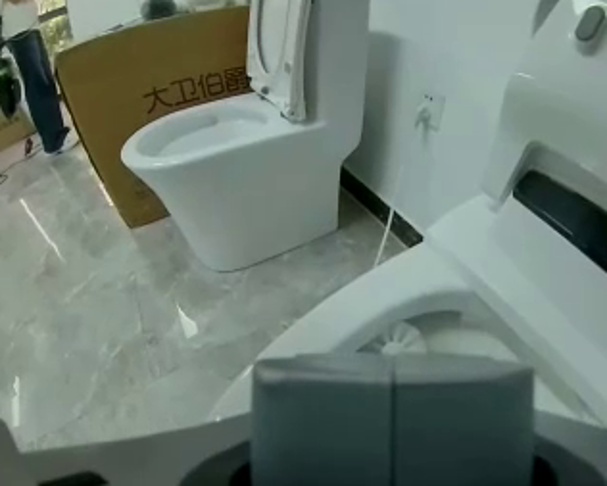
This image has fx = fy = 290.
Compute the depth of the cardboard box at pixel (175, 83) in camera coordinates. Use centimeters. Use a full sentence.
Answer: Along the camera's viewing axis, the cardboard box at pixel (175, 83) is 85.4 cm out.
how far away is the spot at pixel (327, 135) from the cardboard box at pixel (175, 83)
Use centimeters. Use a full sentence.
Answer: The distance separating the cardboard box at pixel (175, 83) and the spot at pixel (327, 135) is roughly 54.2 cm.
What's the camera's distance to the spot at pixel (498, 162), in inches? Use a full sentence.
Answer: The spot at pixel (498, 162) lies at roughly 10.0 in from the camera.
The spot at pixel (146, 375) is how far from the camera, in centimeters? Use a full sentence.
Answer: From where the picture was taken, the spot at pixel (146, 375) is about 67.4 cm away.
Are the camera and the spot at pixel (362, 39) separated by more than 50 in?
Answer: No
